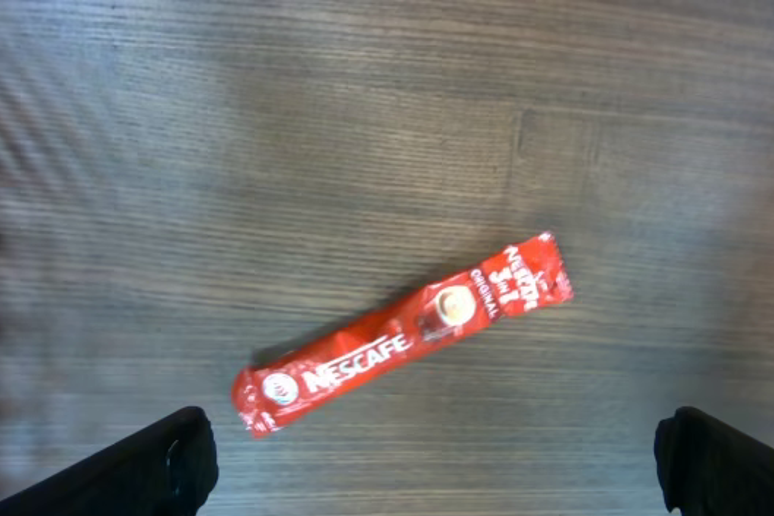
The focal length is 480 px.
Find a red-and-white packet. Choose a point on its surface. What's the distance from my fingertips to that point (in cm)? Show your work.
Where the fingertips would meet: at (437, 433), depth ≈ 9.5 cm
Red-and-white packet: at (518, 282), depth ≈ 20.6 cm
Ahead = object depth − fingertip depth = 20.6 − 9.5 = 11.1 cm
Right of the fingertips ≈ 3.4 cm
Down from the fingertips ≈ -2.6 cm
Straight-line distance = √(ahead² + right² + down²) = √(11.1² + 3.4² + (-2.6)²) = 11.9 cm
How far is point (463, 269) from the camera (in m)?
0.215
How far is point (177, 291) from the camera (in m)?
0.201
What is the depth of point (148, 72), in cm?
18.5
